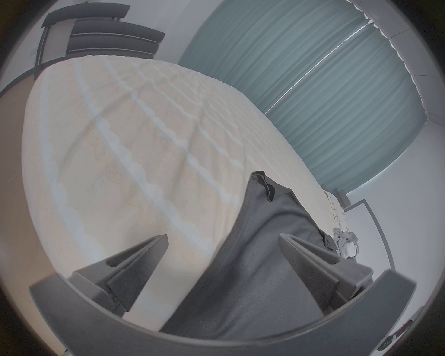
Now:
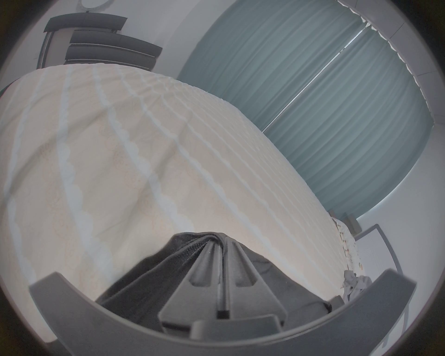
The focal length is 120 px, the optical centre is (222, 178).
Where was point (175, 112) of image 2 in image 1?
[225, 109]
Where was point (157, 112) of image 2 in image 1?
[219, 109]
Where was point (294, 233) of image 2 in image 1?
[296, 184]
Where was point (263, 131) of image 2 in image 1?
[265, 114]
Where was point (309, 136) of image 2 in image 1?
[306, 119]
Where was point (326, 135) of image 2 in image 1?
[321, 118]
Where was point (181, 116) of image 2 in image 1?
[229, 111]
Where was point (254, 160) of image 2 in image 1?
[269, 140]
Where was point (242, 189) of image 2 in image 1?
[270, 156]
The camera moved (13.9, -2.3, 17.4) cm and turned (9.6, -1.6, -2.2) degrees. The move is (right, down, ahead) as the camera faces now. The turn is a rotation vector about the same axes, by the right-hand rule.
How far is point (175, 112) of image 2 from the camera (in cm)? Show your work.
Match in image 1: (225, 109)
Lens distortion: too large to triangulate
Depth by eye: about 24.9 cm
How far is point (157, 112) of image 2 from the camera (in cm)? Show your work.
Match in image 1: (219, 109)
Lens distortion: too large to triangulate
Depth by eye: about 20.7 cm
